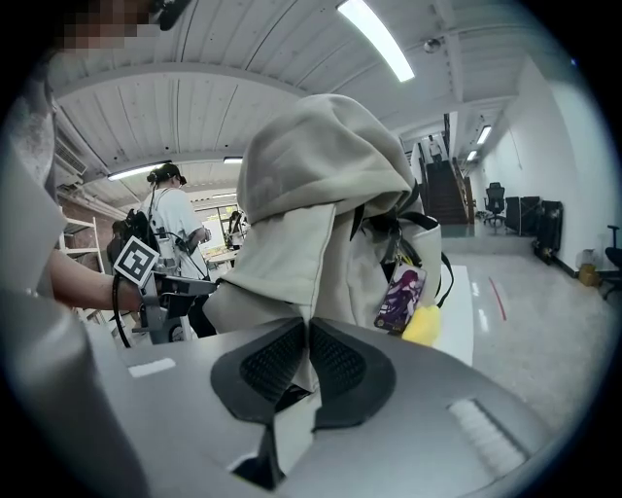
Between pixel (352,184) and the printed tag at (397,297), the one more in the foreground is pixel (352,184).
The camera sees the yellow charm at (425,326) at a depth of 145 millimetres.
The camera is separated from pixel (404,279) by 159 millimetres.
